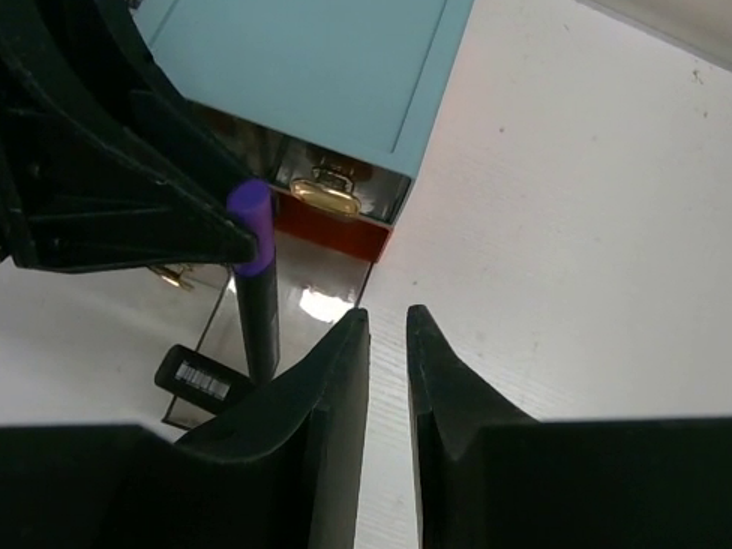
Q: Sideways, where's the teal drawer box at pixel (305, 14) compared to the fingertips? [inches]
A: Left: 2.0 inches
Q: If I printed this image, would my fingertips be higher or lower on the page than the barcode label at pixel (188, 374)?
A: Higher
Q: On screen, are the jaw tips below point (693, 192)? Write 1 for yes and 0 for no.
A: 1
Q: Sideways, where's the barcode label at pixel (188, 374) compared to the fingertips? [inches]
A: Left: 4.4 inches
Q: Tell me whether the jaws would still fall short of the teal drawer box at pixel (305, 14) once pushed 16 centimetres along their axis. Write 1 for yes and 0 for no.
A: 1
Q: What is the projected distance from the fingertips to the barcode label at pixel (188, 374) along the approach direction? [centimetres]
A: About 6.8 centimetres
